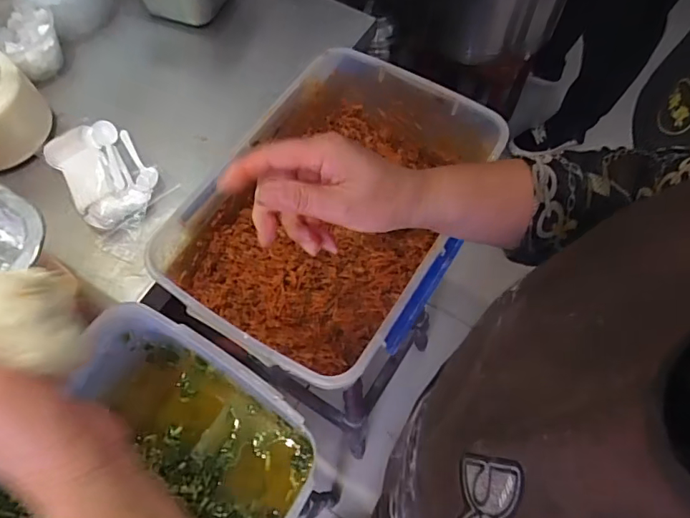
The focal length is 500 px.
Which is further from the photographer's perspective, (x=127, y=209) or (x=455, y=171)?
(x=127, y=209)

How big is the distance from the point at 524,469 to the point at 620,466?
48 millimetres

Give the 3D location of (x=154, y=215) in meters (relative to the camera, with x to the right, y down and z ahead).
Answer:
(-0.256, -0.058, 0.676)

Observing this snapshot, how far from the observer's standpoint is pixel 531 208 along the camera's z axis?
1.226 ft

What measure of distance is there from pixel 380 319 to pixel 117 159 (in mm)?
428

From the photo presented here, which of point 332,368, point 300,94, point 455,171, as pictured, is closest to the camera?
point 455,171

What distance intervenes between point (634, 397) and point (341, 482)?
1245mm

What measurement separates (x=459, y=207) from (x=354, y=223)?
77mm

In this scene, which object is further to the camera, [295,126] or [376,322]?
[295,126]

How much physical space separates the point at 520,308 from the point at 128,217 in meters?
0.524

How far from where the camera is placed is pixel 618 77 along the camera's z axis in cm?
164.1

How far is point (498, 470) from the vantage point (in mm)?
221

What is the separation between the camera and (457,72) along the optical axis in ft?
4.254

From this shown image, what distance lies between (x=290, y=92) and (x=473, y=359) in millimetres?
512

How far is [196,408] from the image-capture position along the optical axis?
63.7 centimetres

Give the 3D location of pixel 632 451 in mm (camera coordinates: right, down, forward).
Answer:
(94, 63, 164)

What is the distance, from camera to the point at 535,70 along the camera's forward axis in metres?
1.809

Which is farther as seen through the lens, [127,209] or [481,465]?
[127,209]

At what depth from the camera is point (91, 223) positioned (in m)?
0.646

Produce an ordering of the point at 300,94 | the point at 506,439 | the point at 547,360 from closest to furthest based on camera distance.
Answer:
the point at 506,439 < the point at 547,360 < the point at 300,94

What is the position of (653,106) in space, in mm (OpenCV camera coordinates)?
(589, -292, 958)

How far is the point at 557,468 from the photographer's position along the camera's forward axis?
0.192 m

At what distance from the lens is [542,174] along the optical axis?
37.8 cm
